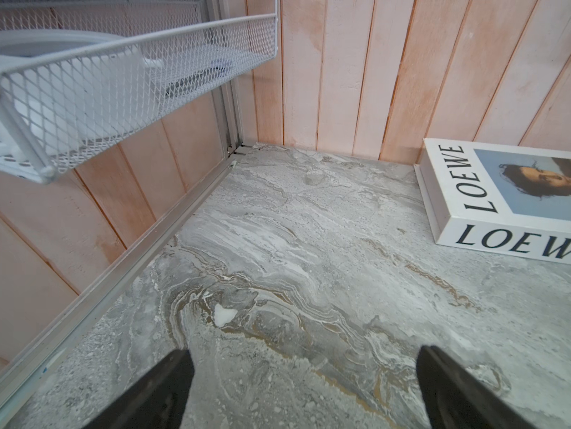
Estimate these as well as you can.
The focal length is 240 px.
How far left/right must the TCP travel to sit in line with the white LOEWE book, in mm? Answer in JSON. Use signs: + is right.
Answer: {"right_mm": 270}
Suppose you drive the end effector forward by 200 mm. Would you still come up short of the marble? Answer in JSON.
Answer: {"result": false}
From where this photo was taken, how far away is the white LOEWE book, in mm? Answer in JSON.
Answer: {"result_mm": 256}
